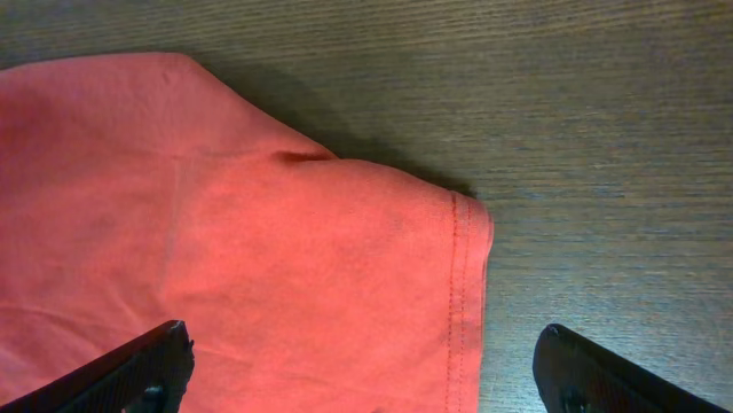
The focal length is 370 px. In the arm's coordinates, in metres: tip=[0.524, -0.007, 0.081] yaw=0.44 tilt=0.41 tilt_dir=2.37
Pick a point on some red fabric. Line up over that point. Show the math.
Red fabric: pixel (187, 216)
Where the gripper would land: (389, 271)
Error right in the picture: about -0.105 m
Error up in the picture: about 0.023 m
Picture right, in the arm's axes = (cos(yaw), sin(yaw)) = (cos(0.44), sin(0.44)) = (0.905, 0.426)
Picture up, in the arm's axes = (-sin(yaw), cos(yaw)) = (-0.426, 0.905)
Move = error right * picture right + error up * picture up = -0.105 * (0.905, 0.426) + 0.023 * (-0.426, 0.905) = (-0.105, -0.024) m
New position = tip + move = (0.524, -0.007) + (-0.105, -0.024) = (0.419, -0.031) m
Length of the move = sqrt((-0.105)^2 + (-0.024)^2) = 0.108 m
Already lined up (within 0.02 m)? 0.108 >= 0.02, so no
